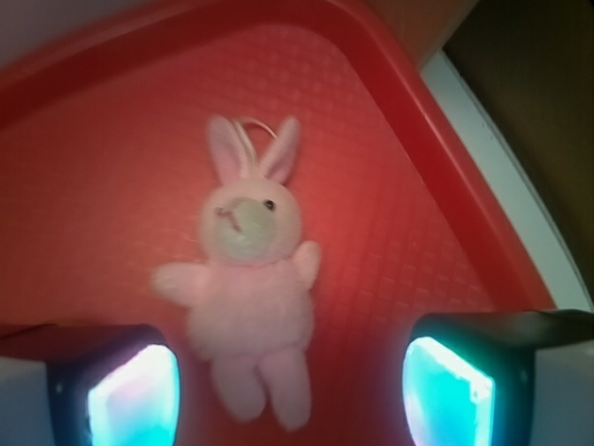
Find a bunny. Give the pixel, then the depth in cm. (249, 308), 9.5 cm
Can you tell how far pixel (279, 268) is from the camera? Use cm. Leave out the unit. 10.0
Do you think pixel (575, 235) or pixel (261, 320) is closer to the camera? pixel (261, 320)
